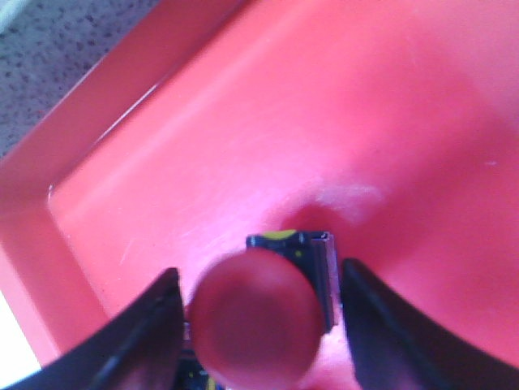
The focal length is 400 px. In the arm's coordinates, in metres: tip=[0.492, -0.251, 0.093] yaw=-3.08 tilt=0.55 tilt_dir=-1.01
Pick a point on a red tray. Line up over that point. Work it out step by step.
Red tray: at (355, 119)
Spot straight below the gripper: (267, 295)
Error right in the image ≈ 0.024 m
Error up in the image ≈ 0.066 m
Image right, in the arm's axes = (cos(yaw), sin(yaw)) = (cos(-3.08), sin(-3.08)) = (-0.998, -0.062)
Image up, in the arm's axes = (-sin(yaw), cos(yaw)) = (0.062, -0.998)
Move = error right · image right + error up · image up = 0.024 · (-0.998, -0.062) + 0.066 · (0.062, -0.998) = (-0.020, -0.067) m
New position = tip + move = (0.492, -0.251) + (-0.020, -0.067) = (0.472, -0.318) m
Distance to move = √((-0.020)² + (-0.067)²) = 0.070 m
Already lined up (within 0.02 m)? 0.070 ≥ 0.02, so no
